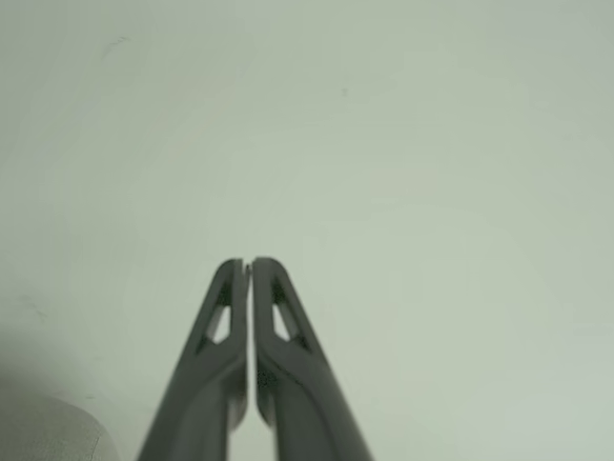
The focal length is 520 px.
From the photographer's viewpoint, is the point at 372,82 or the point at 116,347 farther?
the point at 116,347

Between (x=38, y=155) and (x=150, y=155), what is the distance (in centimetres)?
13.3

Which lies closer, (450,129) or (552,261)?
(450,129)

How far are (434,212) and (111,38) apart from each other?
1.413 feet

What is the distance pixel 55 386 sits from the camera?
0.78 metres

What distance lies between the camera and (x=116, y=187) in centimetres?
60.1

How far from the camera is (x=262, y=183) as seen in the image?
62.2cm

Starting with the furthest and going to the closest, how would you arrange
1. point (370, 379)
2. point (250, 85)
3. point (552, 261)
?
point (370, 379), point (552, 261), point (250, 85)

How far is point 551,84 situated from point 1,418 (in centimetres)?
75.3

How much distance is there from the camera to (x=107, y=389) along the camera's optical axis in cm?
79.4

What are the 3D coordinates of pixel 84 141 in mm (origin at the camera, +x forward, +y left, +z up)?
(565, 256, 103)

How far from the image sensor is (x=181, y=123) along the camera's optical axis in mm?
569

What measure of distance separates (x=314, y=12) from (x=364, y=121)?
13.3 cm

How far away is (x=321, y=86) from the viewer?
0.57 meters

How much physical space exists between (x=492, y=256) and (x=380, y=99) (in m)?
0.28

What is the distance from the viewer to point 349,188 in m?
0.64

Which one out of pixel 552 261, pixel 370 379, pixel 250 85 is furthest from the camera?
pixel 370 379

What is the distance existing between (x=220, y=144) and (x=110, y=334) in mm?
346

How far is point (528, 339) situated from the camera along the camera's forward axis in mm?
815

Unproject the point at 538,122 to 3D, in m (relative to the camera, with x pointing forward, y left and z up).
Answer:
(0.621, -0.260, 0.122)

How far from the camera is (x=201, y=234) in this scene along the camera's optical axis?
65.2cm

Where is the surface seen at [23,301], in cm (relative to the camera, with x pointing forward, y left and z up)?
(67.9, 40.1, -10.1)
